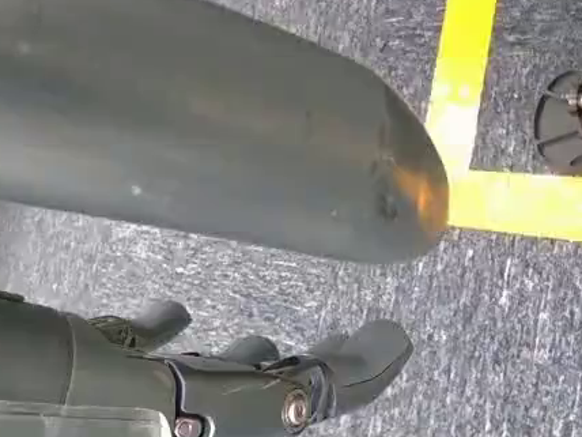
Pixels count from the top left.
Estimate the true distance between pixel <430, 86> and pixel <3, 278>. Approximately 107.1 cm
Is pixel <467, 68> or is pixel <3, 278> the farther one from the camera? Pixel <3, 278>
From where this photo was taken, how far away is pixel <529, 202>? Approximately 62.9 cm
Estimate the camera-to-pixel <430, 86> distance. Approximately 72.2 cm
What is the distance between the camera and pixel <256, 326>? Approximately 83.7 cm
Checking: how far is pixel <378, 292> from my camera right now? Approximately 72.5 cm
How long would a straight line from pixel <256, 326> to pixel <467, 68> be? Approximately 43.8 cm
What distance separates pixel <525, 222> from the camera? Approximately 62.7 cm
